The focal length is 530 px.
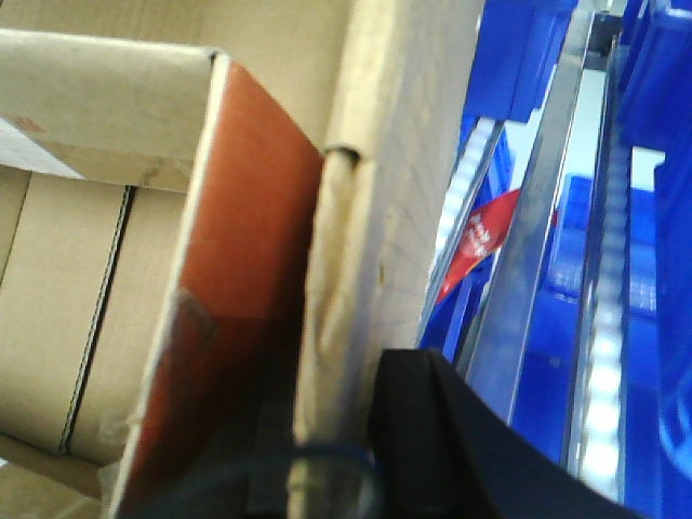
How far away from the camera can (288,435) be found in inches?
3.20

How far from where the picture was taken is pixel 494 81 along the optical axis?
0.652 m

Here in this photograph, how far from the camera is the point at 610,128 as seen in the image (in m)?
0.657

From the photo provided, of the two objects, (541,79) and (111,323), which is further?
(541,79)

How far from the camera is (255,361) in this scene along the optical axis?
111 millimetres

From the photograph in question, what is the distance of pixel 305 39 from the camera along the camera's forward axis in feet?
0.961

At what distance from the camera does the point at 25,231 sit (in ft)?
0.990

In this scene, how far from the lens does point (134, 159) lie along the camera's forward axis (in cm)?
21.7

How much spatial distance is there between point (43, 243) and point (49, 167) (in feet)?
0.190

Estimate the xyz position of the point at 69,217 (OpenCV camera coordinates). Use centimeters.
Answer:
(-15.3, -1.4, 29.8)

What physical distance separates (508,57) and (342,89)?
0.597 meters

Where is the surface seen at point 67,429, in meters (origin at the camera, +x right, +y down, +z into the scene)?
(-0.142, 0.096, 0.276)

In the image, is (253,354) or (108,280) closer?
(253,354)

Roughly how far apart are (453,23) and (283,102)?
0.483 ft

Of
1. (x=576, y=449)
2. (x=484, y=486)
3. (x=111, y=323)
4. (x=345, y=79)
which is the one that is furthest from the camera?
(x=576, y=449)

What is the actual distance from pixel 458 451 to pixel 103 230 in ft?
0.880

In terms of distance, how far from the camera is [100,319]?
0.933 ft

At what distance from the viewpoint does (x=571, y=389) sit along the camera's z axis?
16.28 inches

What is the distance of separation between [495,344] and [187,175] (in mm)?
270

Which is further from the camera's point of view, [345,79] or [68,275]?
[68,275]

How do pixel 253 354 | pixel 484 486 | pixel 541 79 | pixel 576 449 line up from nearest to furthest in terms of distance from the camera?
pixel 484 486, pixel 253 354, pixel 576 449, pixel 541 79

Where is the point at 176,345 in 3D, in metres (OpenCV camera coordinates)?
(-0.028, 0.017, 0.088)

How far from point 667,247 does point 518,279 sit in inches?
6.60
